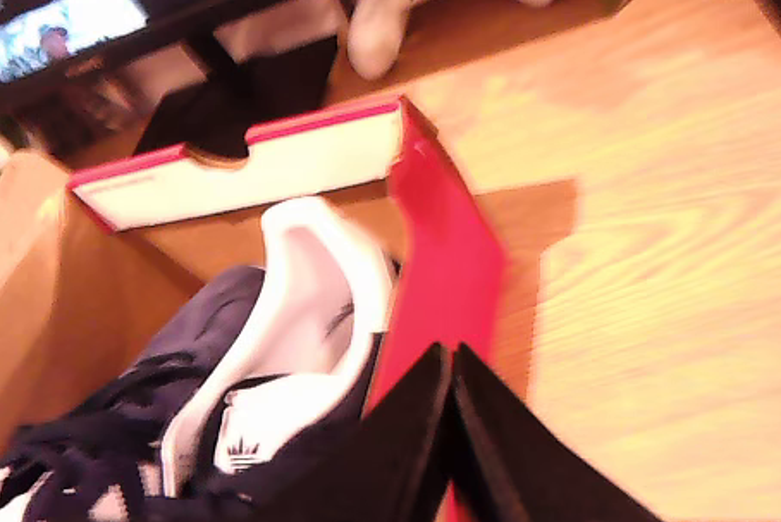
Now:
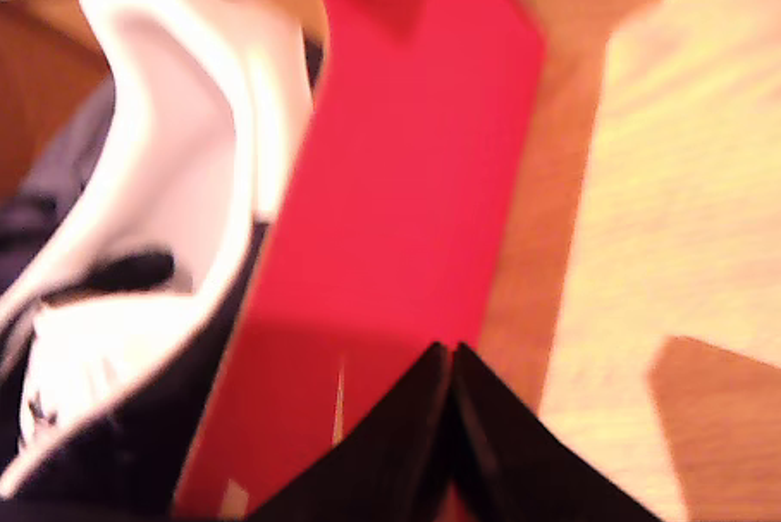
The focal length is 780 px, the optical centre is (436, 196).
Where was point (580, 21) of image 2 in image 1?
[524, 244]
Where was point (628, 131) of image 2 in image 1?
[559, 304]
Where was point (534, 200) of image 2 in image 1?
[505, 347]
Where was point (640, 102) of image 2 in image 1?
[564, 288]
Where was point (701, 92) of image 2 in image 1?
[598, 281]
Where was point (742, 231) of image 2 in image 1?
[627, 352]
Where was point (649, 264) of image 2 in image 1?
[578, 375]
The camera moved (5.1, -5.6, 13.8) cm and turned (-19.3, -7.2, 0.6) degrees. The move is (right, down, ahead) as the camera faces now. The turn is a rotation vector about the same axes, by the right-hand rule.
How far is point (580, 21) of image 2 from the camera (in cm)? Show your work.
In image 1: (524, 244)
Lens distortion: small
With the camera's turn undone = (524, 244) rotated by (19.3, 7.2, -0.6) degrees = (631, -28)
Disparity in x = 631 - 580 = 51 px
Pixels from centre = 631 - 436 = 195 px
Depth = (focal length · move right - pixels from centre · move ahead) / disparity = (780 · 5.1 - 195 · 13.8) / 51 = (3978 - 2691) / 51 = 1287 / 51 = 25.2 cm
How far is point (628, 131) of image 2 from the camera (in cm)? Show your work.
In image 1: (559, 304)
Lens distortion: small
With the camera's turn undone = (559, 304) rotated by (19.3, 7.2, -0.6) degrees = (665, 36)
Disparity in y = 36 - 131 = -95 px
Pixels from centre = 36 - 196 = -160 px
Depth = (focal length · move down - pixels from centre · move ahead) / disparity = (780 · (-5.6) - (-160) · 13.8) / (-95) = (-4368 - (-2208)) / (-95) = -2160 / (-95) = 22.7 cm
